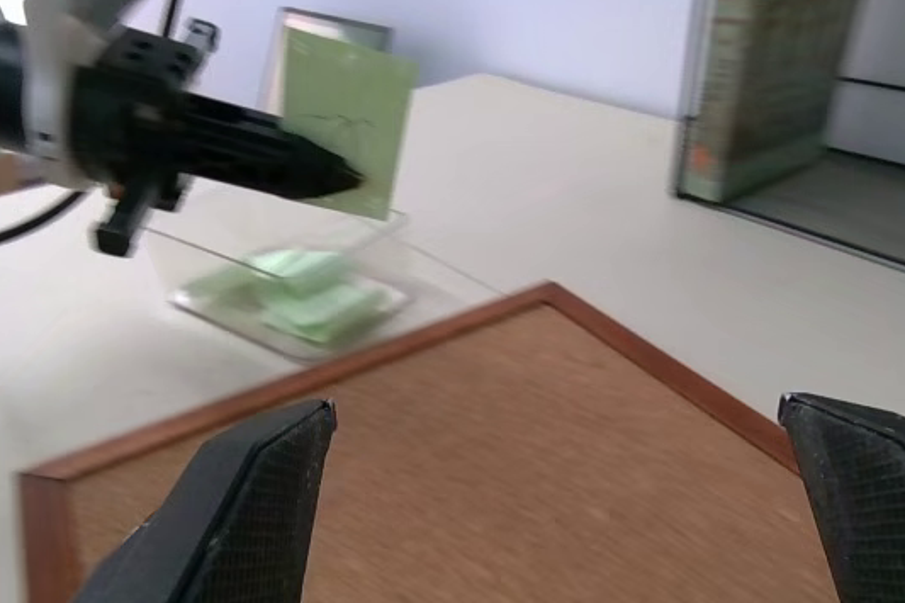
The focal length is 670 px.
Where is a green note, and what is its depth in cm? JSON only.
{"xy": [348, 90], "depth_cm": 28.1}
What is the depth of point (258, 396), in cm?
31.9
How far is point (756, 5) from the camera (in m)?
0.45
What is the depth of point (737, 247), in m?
0.47
